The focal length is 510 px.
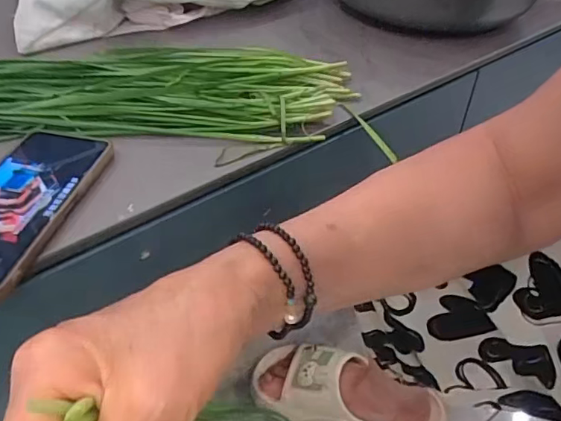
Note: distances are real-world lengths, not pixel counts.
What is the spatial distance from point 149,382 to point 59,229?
236 mm

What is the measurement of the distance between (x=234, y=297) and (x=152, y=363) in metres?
0.043

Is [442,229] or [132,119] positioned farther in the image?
[132,119]

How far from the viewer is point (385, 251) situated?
264 mm

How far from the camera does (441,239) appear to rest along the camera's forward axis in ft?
0.913

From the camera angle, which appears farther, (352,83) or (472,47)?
(472,47)

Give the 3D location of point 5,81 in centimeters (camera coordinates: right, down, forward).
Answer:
(-27.1, -12.8, 49.9)

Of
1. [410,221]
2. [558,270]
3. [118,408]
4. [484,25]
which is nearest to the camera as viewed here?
[118,408]

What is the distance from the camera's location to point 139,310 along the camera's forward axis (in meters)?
0.199

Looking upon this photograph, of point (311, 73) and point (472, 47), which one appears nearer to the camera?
point (311, 73)

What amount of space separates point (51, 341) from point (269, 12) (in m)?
0.574

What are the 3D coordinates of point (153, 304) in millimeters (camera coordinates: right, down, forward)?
(-48, 35, 201)

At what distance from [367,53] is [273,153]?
0.225 m

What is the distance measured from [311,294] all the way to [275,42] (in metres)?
0.493

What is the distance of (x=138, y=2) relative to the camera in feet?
1.966

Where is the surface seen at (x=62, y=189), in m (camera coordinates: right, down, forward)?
(-0.167, -0.017, 0.396)

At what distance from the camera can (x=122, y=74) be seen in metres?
0.518

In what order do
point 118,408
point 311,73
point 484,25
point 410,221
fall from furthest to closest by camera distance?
point 484,25 > point 311,73 > point 410,221 > point 118,408

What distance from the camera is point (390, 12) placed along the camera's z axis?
0.604m

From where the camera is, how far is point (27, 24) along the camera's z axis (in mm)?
567

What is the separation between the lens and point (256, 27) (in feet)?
2.129

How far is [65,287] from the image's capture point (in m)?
0.390

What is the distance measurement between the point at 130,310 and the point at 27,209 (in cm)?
22.8
